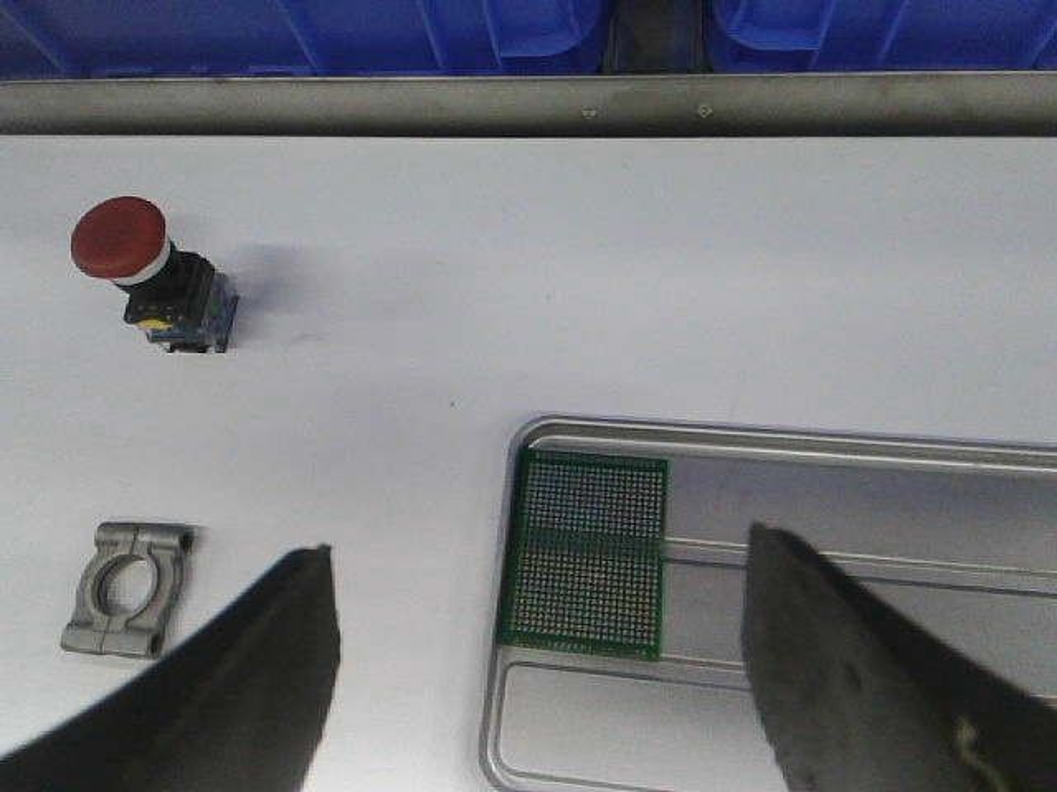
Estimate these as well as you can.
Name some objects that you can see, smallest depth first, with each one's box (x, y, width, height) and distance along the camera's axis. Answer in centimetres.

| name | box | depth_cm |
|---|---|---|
| gray tray | [481, 419, 576, 373] | 31.0 |
| green circuit board | [499, 449, 168, 211] | 31.9 |
| gray metal bracket | [61, 523, 132, 135] | 32.3 |
| red cap button | [71, 196, 94, 83] | 32.4 |

